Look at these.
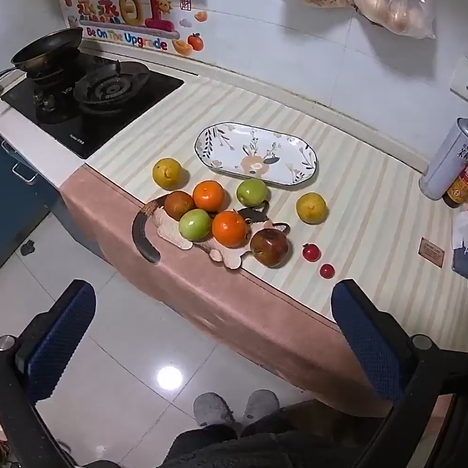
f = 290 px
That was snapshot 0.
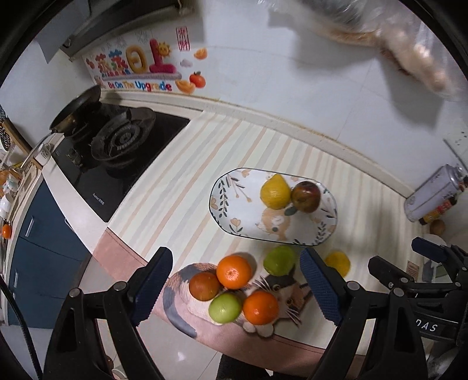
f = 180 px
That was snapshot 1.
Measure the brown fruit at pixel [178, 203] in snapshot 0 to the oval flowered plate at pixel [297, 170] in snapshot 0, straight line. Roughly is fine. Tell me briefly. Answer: Approximately 28 cm.
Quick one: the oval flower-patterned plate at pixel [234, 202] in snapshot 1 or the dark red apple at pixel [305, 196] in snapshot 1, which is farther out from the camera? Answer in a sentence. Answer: The oval flower-patterned plate is farther.
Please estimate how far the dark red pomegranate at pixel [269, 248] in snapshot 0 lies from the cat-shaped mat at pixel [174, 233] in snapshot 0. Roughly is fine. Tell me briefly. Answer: Best guess: 19 cm.
